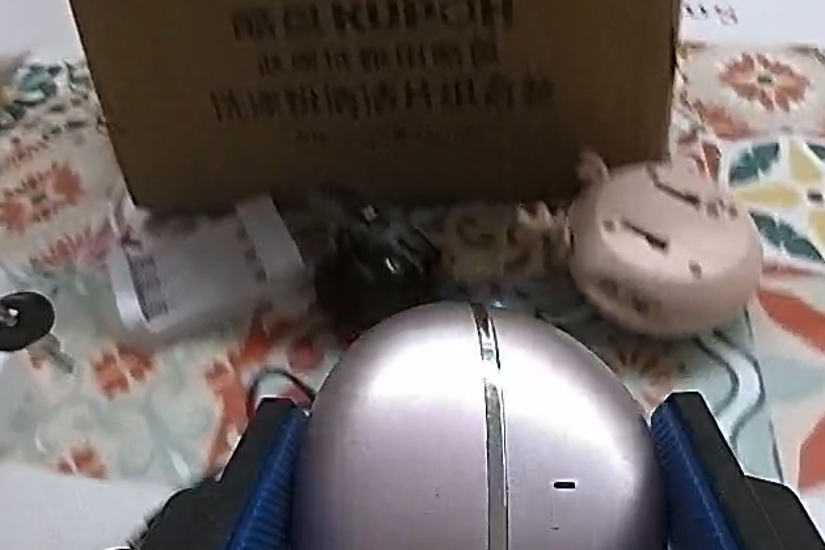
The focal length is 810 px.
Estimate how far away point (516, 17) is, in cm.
27.3
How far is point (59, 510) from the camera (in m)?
0.226
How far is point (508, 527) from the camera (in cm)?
9.2
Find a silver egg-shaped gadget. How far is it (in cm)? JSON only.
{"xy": [478, 504], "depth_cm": 9.3}
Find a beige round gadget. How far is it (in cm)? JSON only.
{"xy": [663, 267], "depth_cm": 25.5}
